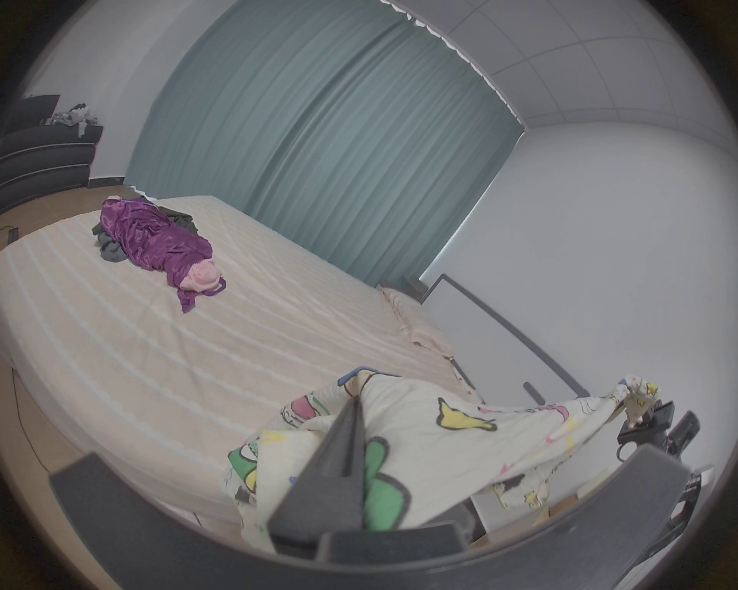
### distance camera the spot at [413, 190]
168.0 cm.

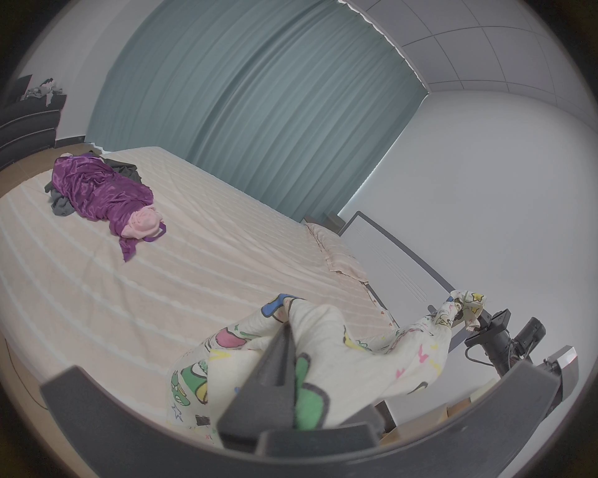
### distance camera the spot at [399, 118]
148.2 cm.

